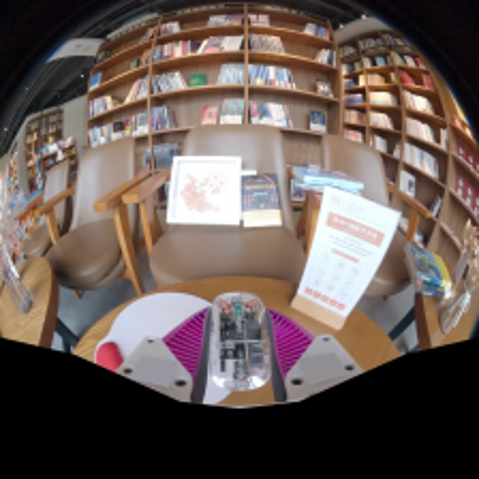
The physical width of the book at 259,193 comes out to 14.8 cm.
From where the picture was taken, the book at 259,193 is about 74.1 cm away.
